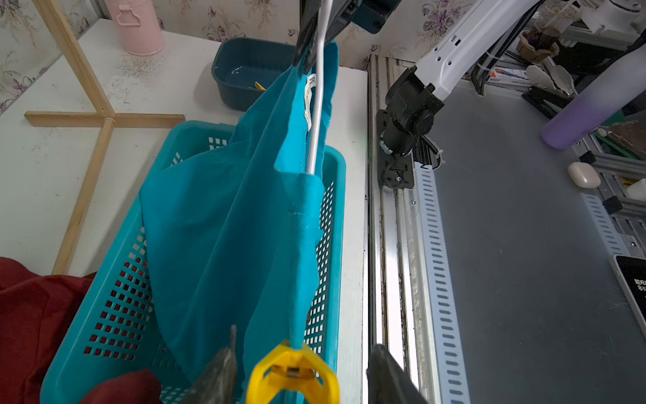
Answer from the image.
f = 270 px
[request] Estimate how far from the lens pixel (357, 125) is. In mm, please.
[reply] 615 millimetres or so.
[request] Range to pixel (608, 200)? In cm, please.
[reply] 60.4 centimetres from the camera.
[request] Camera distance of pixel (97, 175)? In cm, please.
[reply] That's 43.0 centimetres.
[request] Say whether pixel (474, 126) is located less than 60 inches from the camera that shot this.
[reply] yes
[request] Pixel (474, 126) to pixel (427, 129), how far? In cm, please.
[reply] They're about 26.5 centimetres apart.
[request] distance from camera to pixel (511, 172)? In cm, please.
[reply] It's 61.3 centimetres away.
